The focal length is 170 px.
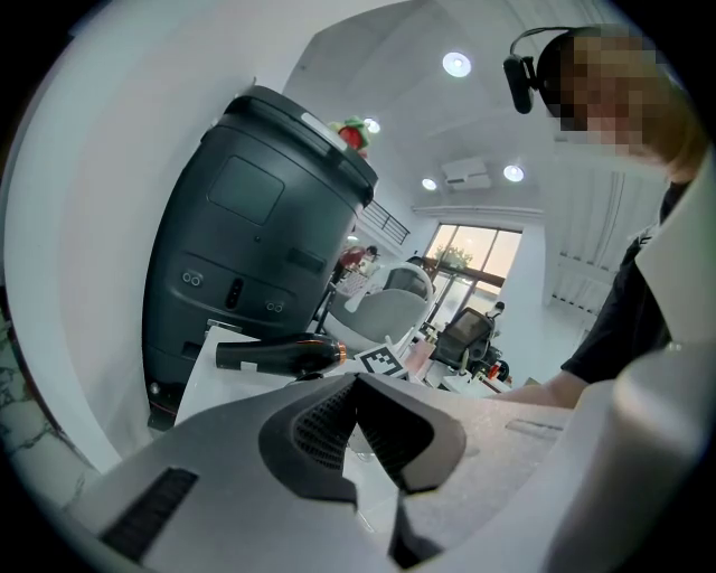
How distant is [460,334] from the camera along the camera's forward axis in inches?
57.93

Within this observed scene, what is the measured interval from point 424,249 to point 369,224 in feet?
7.854

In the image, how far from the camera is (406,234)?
6843mm

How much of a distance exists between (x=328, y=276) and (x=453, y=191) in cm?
652.0

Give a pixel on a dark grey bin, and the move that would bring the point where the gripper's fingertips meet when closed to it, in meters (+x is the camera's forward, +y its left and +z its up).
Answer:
(258,246), offset (0.289, 0.265, 0.159)

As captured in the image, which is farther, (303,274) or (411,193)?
(411,193)

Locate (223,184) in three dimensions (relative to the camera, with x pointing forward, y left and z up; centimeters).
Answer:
(30.8, 32.5, 25.0)

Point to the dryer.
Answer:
[281, 355]

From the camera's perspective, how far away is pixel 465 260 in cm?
506.6

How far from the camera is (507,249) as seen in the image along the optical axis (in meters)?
4.029

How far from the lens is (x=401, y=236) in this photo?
22.261 feet

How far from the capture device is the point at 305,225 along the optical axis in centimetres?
45.0

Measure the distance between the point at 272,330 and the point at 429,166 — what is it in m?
6.323

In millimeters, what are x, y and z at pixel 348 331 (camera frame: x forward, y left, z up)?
(798, 43, -217)

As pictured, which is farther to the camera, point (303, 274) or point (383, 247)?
point (383, 247)

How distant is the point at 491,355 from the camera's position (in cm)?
241.6

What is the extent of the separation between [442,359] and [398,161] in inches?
244.02

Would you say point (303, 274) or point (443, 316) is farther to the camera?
point (443, 316)

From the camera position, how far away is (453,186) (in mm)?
4738
